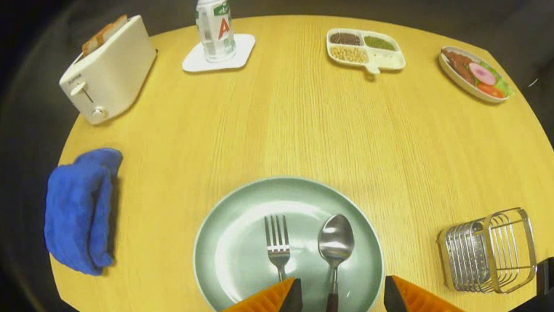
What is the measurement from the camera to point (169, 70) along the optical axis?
0.345 meters

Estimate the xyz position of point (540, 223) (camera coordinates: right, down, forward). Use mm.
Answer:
(444, 118, 201)

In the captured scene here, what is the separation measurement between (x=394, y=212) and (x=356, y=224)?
0.067 metres

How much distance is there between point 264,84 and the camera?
32.8 centimetres

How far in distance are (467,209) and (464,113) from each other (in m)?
0.213

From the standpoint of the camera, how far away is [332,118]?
0.311 m

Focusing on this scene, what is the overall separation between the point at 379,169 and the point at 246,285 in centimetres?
21.9

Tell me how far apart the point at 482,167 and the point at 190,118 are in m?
0.434

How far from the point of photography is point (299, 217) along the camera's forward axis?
0.226 m

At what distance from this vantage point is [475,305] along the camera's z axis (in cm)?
15.7

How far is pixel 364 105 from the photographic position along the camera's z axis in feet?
1.066

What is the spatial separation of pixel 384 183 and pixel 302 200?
0.369 ft

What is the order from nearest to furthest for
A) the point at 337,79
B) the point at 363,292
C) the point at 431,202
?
1. the point at 363,292
2. the point at 431,202
3. the point at 337,79

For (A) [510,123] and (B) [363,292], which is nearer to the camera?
(B) [363,292]

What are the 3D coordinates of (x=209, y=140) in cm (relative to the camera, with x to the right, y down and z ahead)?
(-8.4, -2.3, 28.7)

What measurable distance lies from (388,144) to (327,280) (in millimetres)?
214

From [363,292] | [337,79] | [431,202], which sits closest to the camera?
[363,292]

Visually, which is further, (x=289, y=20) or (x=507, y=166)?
(x=289, y=20)

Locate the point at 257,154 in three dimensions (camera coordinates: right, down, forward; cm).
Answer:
(-2.4, -0.2, 28.2)

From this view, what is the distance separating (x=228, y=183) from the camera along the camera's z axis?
10.46 inches

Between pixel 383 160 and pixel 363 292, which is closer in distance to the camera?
pixel 363 292

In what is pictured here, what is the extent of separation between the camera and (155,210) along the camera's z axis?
0.828 feet

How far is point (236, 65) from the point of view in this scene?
34.7 centimetres
